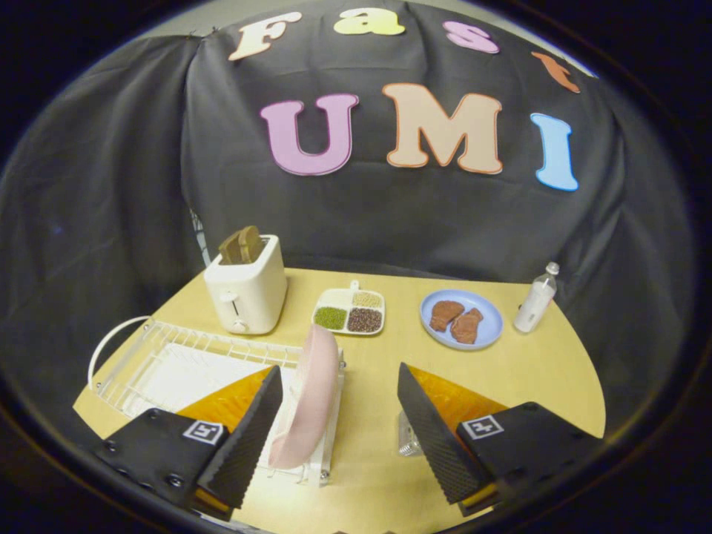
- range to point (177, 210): 69 centimeters
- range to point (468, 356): 41 centimeters
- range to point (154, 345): 36 centimeters
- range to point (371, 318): 51 centimeters
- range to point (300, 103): 54 centimeters
